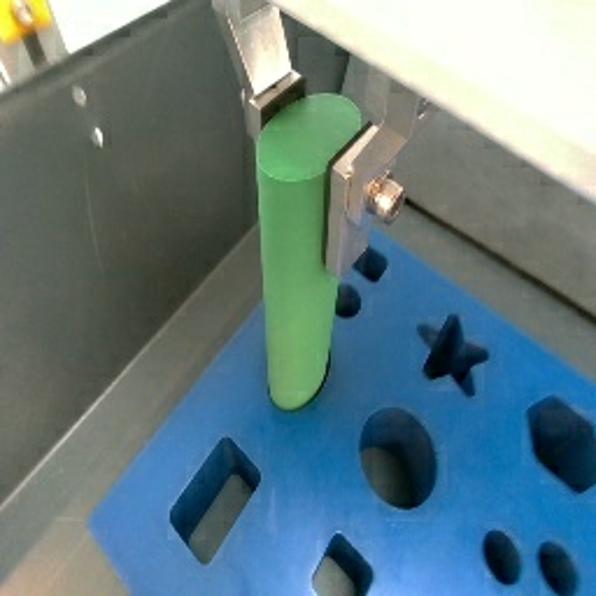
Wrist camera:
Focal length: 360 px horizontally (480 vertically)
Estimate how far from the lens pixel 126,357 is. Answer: 0.276 m
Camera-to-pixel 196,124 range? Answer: 0.272 m
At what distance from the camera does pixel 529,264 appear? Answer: 0.318 m
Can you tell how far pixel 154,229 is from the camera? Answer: 0.268 m
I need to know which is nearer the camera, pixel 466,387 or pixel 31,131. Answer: Pixel 31,131
